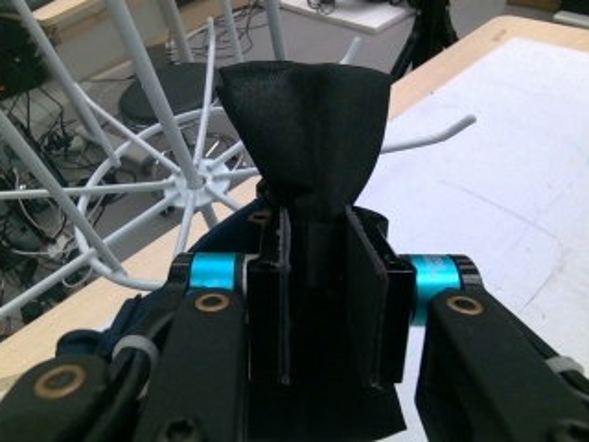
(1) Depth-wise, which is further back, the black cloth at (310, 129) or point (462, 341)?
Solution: The black cloth at (310, 129) is more distant.
